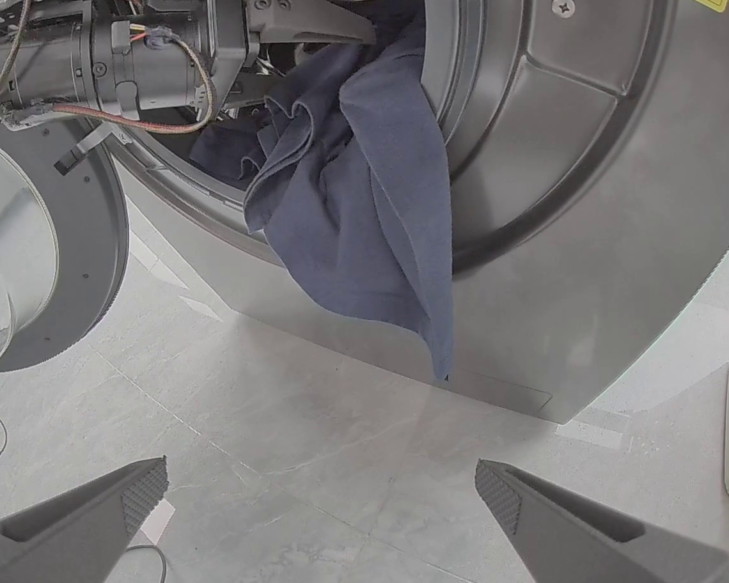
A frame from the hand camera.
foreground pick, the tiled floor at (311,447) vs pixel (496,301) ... pixel (496,301)
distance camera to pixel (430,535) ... 35.5 centimeters
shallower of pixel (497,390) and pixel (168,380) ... pixel (497,390)
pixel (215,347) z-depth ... 60.4 centimeters
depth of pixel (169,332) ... 65.9 centimeters
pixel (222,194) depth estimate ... 28.7 centimeters
